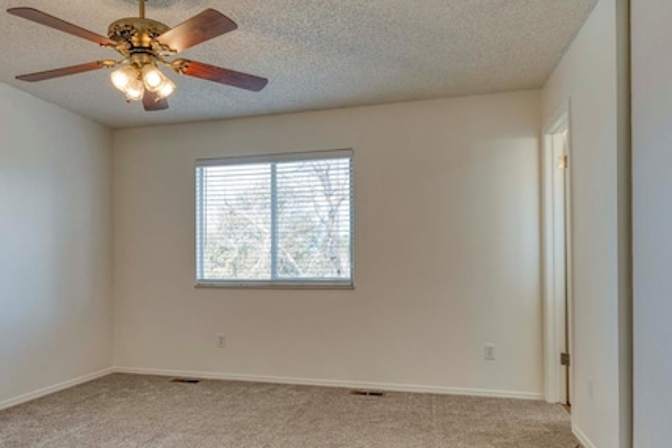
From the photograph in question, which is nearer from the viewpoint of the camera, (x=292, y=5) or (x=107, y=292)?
(x=292, y=5)

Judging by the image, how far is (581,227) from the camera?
3084mm

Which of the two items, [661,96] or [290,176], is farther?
[290,176]

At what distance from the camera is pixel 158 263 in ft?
15.5

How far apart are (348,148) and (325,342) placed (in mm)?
1750

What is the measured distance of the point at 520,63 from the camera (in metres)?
3.65

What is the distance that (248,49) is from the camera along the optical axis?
3.19 meters

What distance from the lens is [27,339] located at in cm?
370

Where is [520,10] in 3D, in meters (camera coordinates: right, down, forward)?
(0.99, -1.15, 2.90)

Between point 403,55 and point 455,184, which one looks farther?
point 455,184

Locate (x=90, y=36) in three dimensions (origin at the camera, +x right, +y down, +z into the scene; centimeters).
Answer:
(-106, -80, 209)

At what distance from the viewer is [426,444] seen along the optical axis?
291 cm

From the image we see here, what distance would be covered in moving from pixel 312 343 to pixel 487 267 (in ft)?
5.38

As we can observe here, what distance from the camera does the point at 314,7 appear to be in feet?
8.97

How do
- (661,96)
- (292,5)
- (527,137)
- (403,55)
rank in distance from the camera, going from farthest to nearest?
(527,137)
(403,55)
(292,5)
(661,96)

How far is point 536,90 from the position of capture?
13.8ft

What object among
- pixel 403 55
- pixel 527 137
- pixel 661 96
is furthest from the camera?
pixel 527 137

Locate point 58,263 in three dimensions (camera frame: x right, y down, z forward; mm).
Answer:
(-2457, 352, 4104)

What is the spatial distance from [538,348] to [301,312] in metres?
1.98

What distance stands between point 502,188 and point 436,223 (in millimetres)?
579

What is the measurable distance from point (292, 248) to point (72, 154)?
220 centimetres

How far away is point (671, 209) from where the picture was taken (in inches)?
81.6

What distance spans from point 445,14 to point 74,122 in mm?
3378
